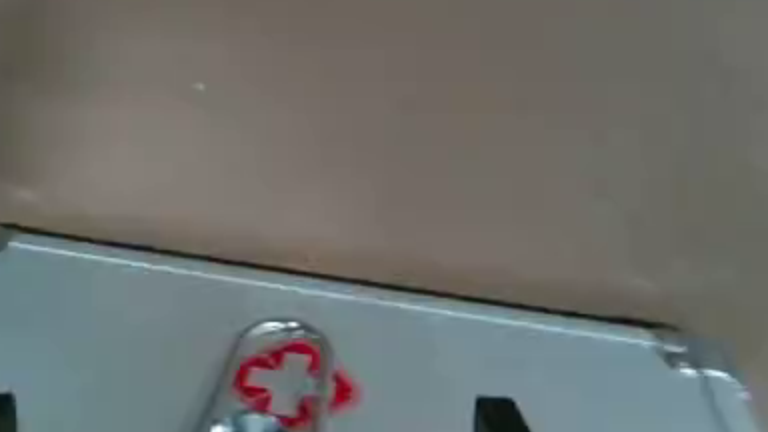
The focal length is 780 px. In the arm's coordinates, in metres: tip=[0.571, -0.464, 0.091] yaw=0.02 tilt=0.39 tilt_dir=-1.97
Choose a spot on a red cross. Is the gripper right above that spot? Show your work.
Red cross: pixel (287, 387)
Where the gripper would land: (320, 180)
Gap right in the picture ≈ 0.002 m
Gap up in the picture ≈ -0.024 m
Picture right, in the arm's axes = (cos(yaw), sin(yaw)) = (cos(0.02), sin(0.02)) = (1.000, 0.020)
Picture up, in the arm's axes = (-sin(yaw), cos(yaw)) = (-0.020, 1.000)
Move = gap right × picture right + gap up × picture up = 0.002 × (1.000, 0.020) + (-0.024) × (-0.020, 1.000) = (0.002, -0.024) m
New position = tip + move = (0.571, -0.464) + (0.002, -0.024) = (0.573, -0.488) m
Distance to move = √(0.002² + (-0.024)²) = 0.024 m
Lined up (within 0.02 m)? 0.024 ≥ 0.02, so no
